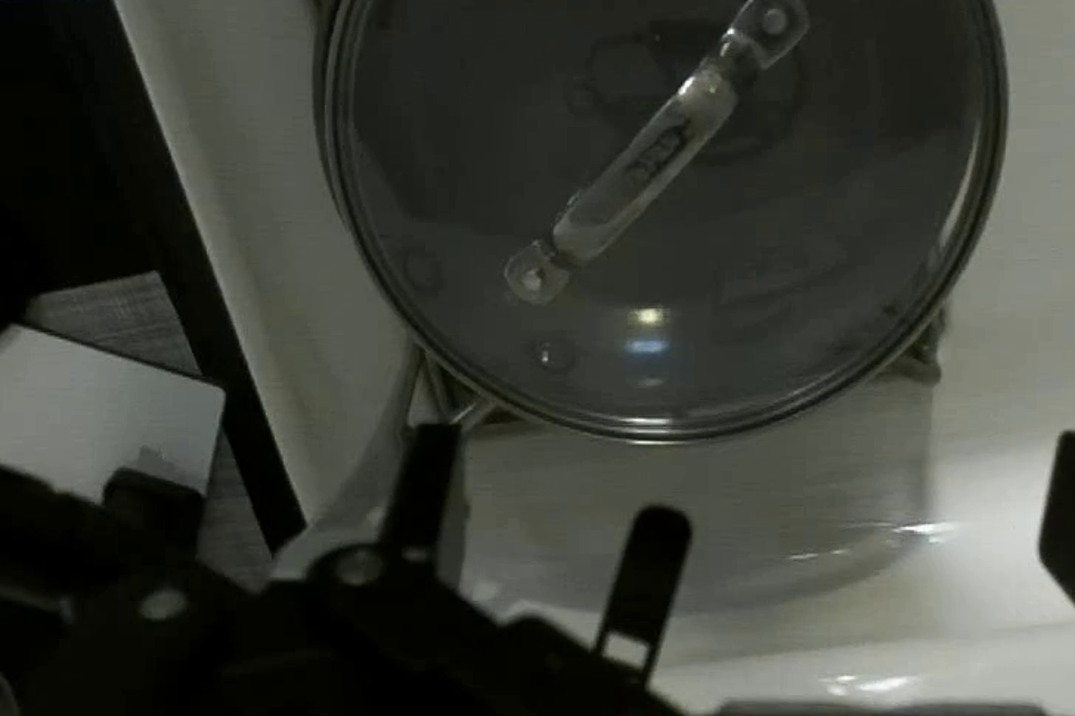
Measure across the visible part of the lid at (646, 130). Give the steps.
Real size ≈ 21.4 cm
Opposite edges: (322, 130), (1001, 130)
Apparent size = 1001 - 322 = 679 px
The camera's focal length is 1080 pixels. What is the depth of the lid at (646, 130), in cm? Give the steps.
Distance from the camera = focal length · real size / apparent size = 1080 · 21.4 / 679 = 34.0 cm
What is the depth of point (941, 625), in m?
0.528
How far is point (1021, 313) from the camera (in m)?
0.454
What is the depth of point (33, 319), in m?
0.663
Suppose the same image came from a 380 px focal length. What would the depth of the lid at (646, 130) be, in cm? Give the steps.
Distance from the camera = focal length · real size / apparent size = 380 · 21.4 / 679 = 12.0 cm
